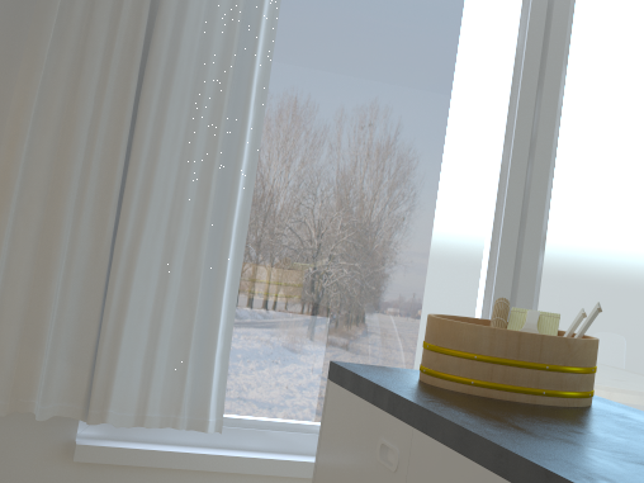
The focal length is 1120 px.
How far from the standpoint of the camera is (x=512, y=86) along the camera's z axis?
389cm

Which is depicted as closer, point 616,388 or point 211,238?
point 211,238

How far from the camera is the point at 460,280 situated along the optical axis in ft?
12.7

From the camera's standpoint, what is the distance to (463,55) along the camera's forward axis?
3860mm

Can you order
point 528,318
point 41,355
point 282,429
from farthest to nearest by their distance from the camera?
point 282,429, point 41,355, point 528,318

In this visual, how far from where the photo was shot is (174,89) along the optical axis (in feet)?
11.2

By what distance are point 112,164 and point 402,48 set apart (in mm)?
1063

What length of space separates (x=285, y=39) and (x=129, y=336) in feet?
3.52

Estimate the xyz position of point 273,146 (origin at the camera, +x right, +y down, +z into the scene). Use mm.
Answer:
(-160, -312, 3706)

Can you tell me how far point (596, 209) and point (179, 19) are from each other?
1.64 m

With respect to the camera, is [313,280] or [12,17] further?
[313,280]

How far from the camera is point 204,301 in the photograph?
11.5 ft

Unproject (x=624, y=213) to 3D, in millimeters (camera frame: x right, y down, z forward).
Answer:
(1101, -95, 4035)

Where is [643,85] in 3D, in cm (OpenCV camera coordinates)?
(119, -57, 404)

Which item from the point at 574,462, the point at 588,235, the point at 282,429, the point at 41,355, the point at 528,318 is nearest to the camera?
the point at 574,462

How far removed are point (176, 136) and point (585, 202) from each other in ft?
4.92

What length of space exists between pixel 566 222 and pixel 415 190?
581 millimetres

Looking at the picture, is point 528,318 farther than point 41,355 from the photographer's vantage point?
No

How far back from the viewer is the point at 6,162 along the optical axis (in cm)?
335

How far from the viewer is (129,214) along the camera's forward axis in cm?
340

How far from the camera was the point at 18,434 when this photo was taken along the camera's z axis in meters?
3.46

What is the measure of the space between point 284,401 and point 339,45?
118 cm

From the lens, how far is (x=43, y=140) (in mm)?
3379
